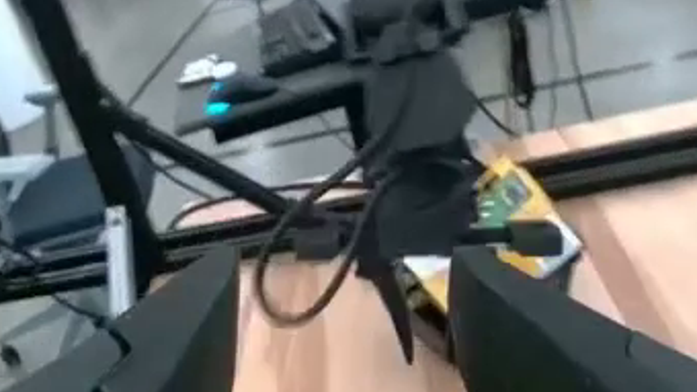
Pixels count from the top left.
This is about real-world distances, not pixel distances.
point-to-point distance the point at 659,27–the point at 206,31	2.64 m.
line length the point at 634,19 to the point at 167,1	3.31 m.
more remote of the point at 167,1 and the point at 206,31	The point at 167,1.
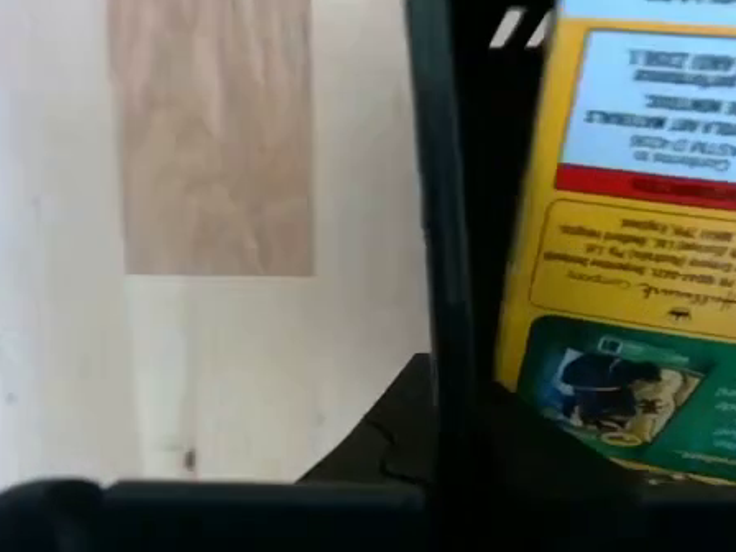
point-to-point distance the point at 312,352–the point at 211,436	0.04 m.
line length the point at 372,327 to the point at 130,273	0.06 m.
more remote of the point at 396,388 and the point at 372,327	The point at 372,327.
